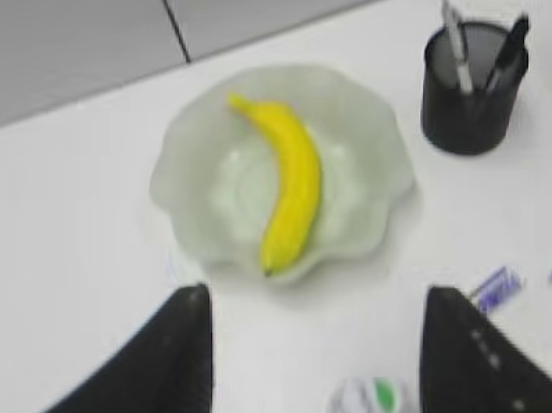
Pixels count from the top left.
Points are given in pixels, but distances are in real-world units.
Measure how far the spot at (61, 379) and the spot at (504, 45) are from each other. approximately 44.7 centimetres
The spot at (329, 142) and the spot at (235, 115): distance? approximately 9.0 centimetres
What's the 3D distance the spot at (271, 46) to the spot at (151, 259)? approximately 25.4 centimetres
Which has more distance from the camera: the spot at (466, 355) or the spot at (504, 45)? the spot at (504, 45)
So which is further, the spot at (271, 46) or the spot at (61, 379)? the spot at (271, 46)
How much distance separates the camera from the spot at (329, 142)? approximately 62.8 centimetres
